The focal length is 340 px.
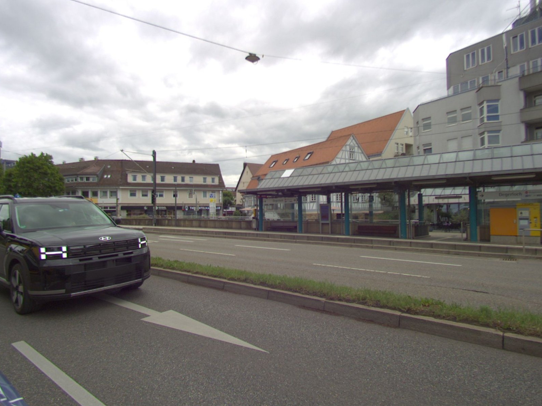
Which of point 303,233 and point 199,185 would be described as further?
point 199,185

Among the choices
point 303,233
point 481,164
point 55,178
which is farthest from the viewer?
point 55,178

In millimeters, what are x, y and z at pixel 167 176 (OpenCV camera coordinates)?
(-20468, -5160, 66045)

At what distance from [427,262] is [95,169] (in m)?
66.9

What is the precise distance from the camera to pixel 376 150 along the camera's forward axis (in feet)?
171

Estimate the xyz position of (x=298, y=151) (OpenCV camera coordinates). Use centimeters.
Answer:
(426, -780, 5282)

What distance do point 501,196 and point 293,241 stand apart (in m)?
10.8

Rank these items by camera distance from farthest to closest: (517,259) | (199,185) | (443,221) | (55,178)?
(199,185)
(55,178)
(443,221)
(517,259)

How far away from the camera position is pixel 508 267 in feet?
32.3

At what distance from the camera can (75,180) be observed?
66823mm

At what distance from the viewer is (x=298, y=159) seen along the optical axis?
50.3 metres

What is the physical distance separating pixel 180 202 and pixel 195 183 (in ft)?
16.0

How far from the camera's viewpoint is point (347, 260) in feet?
34.4

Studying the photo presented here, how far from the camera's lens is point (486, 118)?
32821 mm

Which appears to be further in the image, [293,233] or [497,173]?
[293,233]

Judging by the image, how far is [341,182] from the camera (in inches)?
912

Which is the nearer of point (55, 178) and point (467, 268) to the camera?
point (467, 268)

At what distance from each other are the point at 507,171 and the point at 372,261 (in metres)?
9.88

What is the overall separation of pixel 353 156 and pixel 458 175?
93.8 ft

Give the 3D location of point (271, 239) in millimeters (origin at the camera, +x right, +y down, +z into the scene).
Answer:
(16, 1981, 18708)

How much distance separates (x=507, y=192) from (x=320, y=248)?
1009 cm

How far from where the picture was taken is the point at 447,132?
36721 mm

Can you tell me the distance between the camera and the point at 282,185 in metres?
25.9
